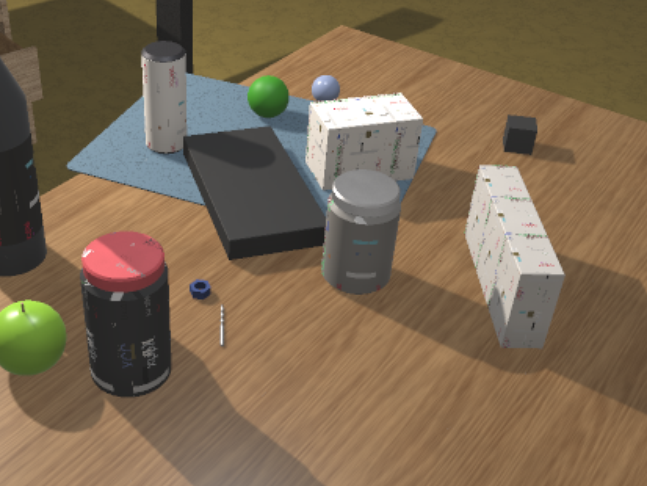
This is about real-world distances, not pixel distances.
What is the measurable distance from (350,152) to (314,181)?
2.53 inches

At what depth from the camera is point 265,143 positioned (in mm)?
1110

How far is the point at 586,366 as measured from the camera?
2.879 feet

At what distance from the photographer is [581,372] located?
2.854 feet

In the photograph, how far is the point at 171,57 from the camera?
1.047m

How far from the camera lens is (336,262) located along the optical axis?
0.914 metres

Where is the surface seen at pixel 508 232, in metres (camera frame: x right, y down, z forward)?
(0.179, -0.010, 0.882)

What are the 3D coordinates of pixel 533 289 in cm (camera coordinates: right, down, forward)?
(19.4, 4.3, 84.4)

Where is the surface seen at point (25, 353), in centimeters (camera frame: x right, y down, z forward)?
(-26.1, 9.7, 76.6)

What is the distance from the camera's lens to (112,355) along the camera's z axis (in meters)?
0.755

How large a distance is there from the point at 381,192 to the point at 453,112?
42.7 centimetres

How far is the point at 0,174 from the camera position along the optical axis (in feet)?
2.757

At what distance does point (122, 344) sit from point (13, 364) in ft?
0.357

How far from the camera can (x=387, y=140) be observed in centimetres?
107.0

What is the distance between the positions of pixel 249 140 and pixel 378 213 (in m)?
0.299

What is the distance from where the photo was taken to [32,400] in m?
0.780
